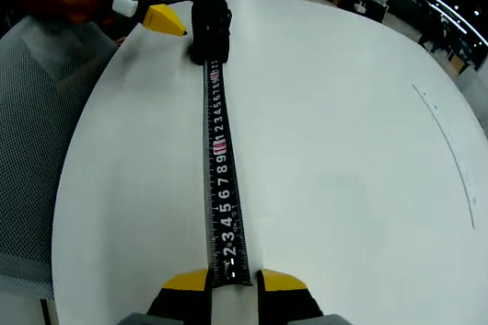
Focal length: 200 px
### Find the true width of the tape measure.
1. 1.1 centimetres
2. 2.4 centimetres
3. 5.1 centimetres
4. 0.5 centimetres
2

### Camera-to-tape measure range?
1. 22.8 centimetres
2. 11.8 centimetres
2

